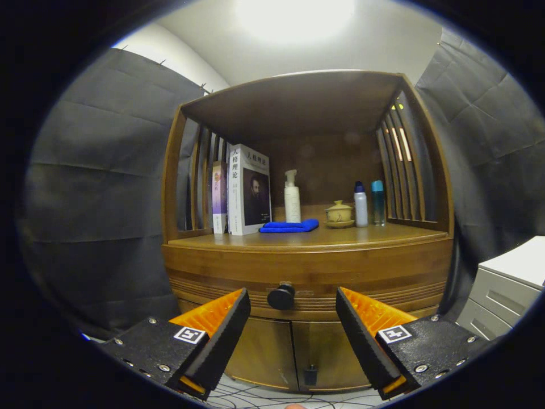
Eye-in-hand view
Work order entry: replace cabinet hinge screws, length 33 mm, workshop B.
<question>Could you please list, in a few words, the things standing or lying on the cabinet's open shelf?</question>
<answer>Books, pump bottle, blue cloth, lidded pot, two small bottles</answer>
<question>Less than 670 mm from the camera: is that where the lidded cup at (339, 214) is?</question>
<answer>Yes</answer>
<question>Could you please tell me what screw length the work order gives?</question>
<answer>The work order gives a screw length of 33 mm.</answer>
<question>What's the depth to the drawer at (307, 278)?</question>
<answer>The distance between the lens and the drawer at (307, 278) is 258 mm.</answer>
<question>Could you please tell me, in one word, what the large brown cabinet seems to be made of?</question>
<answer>Wood</answer>
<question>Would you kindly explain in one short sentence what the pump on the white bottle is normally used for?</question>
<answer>It is normally used to dispense liquid, such as lotion or soap, by pressing down.</answer>
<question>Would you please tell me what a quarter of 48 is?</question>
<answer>It is twelve.</answer>
